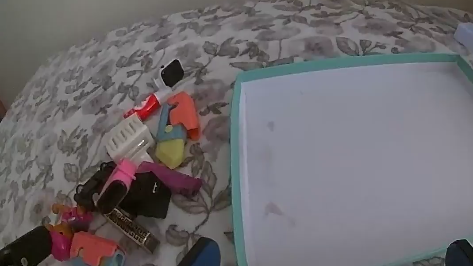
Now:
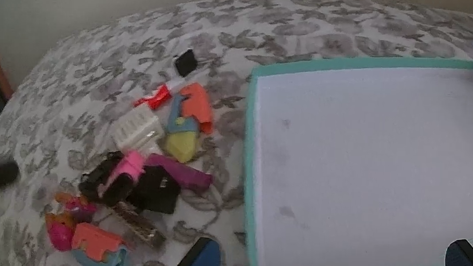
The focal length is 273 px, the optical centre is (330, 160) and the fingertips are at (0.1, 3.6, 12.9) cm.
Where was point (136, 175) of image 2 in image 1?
[129, 182]
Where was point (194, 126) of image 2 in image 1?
[182, 133]
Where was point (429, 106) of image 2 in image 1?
[411, 100]
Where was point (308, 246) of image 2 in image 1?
[295, 241]
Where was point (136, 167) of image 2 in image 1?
[128, 175]
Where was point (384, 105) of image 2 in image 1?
[366, 101]
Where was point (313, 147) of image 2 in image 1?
[297, 146]
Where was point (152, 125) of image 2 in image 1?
[142, 134]
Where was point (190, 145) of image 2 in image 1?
[179, 152]
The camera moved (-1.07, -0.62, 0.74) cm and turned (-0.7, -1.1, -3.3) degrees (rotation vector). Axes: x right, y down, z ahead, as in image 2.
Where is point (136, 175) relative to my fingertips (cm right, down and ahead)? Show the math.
In image 1: (129, 182)
Lens distortion: too large to triangulate
Estimated depth ~ 17.9 cm
Right of the camera ~ -15.6 cm
Down from the camera ~ 1.2 cm
From the fingertips = (right, down, depth) - fingertips = (-15.6, 1.2, 17.9) - (0.1, 3.6, 12.9) = (-15.7, -2.4, 5.0) cm
Between the fingers? no
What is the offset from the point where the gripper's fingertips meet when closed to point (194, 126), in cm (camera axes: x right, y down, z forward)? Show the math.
In image 1: (182, 133)
Lens distortion: too large to triangulate
Estimated depth ~ 25.5 cm
Right of the camera ~ -13.9 cm
Down from the camera ~ -3.5 cm
From the fingertips = (right, down, depth) - fingertips = (-13.9, -3.5, 25.5) - (0.1, 3.6, 12.9) = (-14.0, -7.1, 12.6) cm
Between the fingers? no
